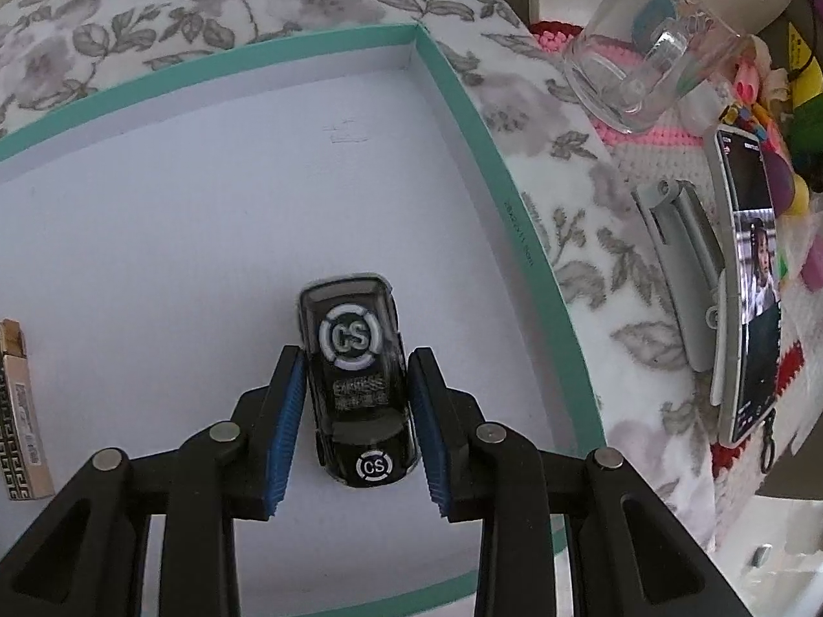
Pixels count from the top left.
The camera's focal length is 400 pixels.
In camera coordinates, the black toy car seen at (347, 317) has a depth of 4.4in.
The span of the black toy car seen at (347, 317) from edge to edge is 1.1in.
